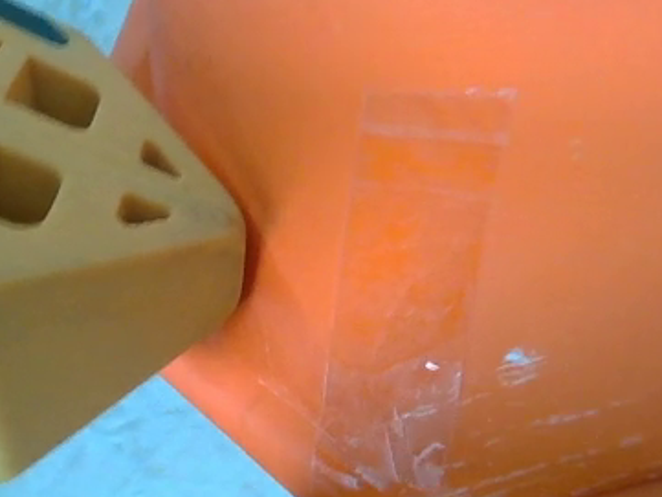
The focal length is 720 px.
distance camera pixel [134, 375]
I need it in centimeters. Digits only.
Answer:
8.5
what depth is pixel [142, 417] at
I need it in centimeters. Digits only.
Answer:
34.1
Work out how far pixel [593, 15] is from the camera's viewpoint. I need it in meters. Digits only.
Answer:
0.068
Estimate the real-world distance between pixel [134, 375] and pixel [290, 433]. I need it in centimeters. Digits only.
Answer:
2.0
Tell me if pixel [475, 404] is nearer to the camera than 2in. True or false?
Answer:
False.
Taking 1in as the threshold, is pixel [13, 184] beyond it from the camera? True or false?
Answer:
True.
